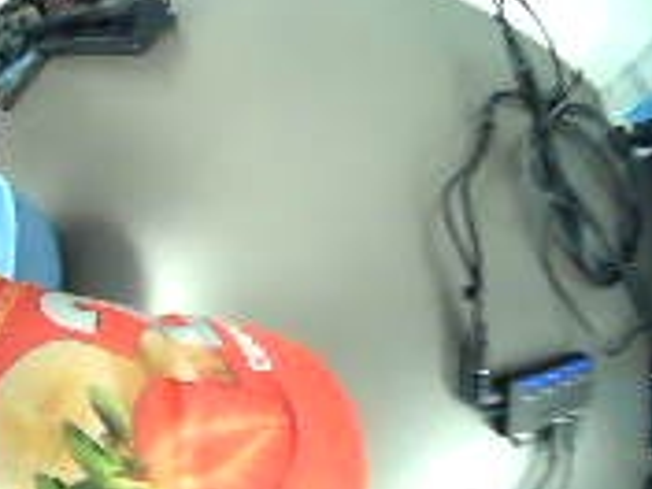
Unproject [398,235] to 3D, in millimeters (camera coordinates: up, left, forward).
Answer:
(6, -45, 176)

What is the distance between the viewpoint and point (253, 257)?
0.16m

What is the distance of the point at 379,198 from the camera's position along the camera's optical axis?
18.0 cm

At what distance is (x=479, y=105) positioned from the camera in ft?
0.72

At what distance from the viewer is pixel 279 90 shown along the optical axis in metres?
0.19

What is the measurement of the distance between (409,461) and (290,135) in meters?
0.22

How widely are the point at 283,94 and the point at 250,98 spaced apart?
2.4cm

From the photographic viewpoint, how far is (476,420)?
0.15 meters

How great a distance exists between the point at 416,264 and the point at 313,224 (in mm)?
68

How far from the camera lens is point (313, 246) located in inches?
6.49

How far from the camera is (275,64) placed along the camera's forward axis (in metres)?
0.20

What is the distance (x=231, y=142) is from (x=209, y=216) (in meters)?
0.05

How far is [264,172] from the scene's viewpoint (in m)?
0.17

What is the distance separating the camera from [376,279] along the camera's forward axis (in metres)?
0.17

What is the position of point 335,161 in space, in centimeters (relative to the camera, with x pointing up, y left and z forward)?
(5.4, -0.7, 18.3)

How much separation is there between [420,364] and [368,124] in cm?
16.1

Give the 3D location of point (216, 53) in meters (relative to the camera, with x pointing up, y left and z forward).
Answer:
(0.163, 0.080, 0.199)

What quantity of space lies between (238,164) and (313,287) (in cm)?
9.1
